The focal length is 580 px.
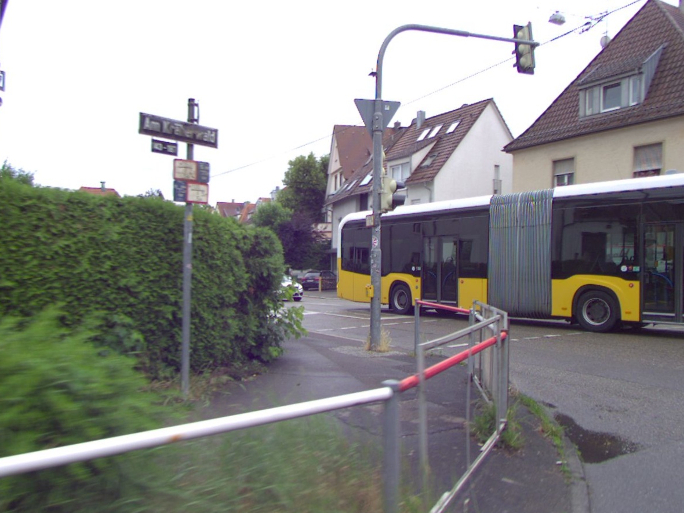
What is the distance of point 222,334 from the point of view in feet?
22.0

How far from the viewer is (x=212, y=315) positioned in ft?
21.1

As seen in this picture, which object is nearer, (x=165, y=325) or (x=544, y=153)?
(x=165, y=325)

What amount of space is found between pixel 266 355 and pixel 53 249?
3.62m

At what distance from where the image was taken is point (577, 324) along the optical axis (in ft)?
48.8

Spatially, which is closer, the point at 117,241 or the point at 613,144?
the point at 117,241

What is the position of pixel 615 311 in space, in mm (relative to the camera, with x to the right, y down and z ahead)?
(5988, 1187, 13423)

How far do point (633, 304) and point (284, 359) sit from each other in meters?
8.66

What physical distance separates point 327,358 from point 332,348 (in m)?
1.35

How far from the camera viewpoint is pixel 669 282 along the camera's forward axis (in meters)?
14.1

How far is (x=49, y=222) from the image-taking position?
4.90 meters

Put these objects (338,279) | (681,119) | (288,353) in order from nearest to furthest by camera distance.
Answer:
1. (288,353)
2. (338,279)
3. (681,119)

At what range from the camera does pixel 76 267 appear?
5030mm

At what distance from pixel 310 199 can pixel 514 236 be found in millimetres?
52490

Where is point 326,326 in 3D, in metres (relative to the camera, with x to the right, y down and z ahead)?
(-0.41, 1.70, 14.60)

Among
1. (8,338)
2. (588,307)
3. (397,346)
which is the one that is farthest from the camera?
(588,307)

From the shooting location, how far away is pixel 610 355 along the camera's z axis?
9867mm

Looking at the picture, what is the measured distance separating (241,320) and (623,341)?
7.82 meters

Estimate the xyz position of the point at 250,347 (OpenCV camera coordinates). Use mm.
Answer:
(-1304, 1245, 8060)

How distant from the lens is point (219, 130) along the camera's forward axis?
5.85m

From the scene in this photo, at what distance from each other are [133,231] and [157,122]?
1.09 metres

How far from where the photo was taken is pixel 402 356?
928 centimetres

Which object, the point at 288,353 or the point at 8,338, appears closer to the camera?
the point at 8,338
